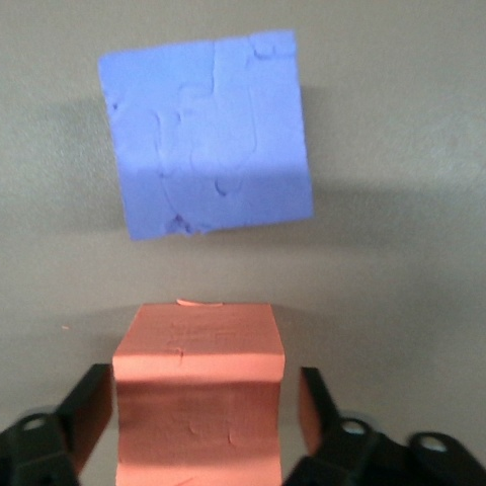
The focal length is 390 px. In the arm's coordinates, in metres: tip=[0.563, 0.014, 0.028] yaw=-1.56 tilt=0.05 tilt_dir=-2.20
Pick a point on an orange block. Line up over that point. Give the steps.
Orange block: at (198, 349)
Going straight down, the gripper lands at: (205, 395)
Gap right in the picture ≈ -0.001 m
Gap up in the picture ≈ 0.027 m
Picture right, in the arm's axes = (cos(yaw), sin(yaw)) = (cos(-1.56), sin(-1.56)) = (0.011, -1.000)
Picture up, in the arm's axes = (-sin(yaw), cos(yaw)) = (1.000, 0.011)
Move = gap right × picture right + gap up × picture up = -0.001 × (0.011, -1.000) + 0.027 × (1.000, 0.011) = (0.027, 0.001) m
New position = tip + move = (0.563, 0.014) + (0.027, 0.001) = (0.590, 0.015) m
Distance to move = √(0.027² + 0.001²) = 0.027 m
Lined up before moving (within 0.02 m)? 0.027 ≥ 0.02, so no
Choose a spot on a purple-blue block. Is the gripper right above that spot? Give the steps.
Purple-blue block: at (207, 132)
Going straight down, the gripper lands at: (205, 395)
Gap right in the picture ≈ 0.004 m
Gap up in the picture ≈ 0.102 m
Picture right, in the arm's axes = (cos(yaw), sin(yaw)) = (cos(-1.56), sin(-1.56)) = (0.011, -1.000)
Picture up, in the arm's axes = (-sin(yaw), cos(yaw)) = (1.000, 0.011)
Move = gap right × picture right + gap up × picture up = 0.004 × (0.011, -1.000) + 0.102 × (1.000, 0.011) = (0.102, -0.003) m
New position = tip + move = (0.563, 0.014) + (0.102, -0.003) = (0.665, 0.011) m
Distance to move = √(0.102² + (-0.003)²) = 0.102 m
Lined up (within 0.02 m)? 0.102 ≥ 0.02, so no
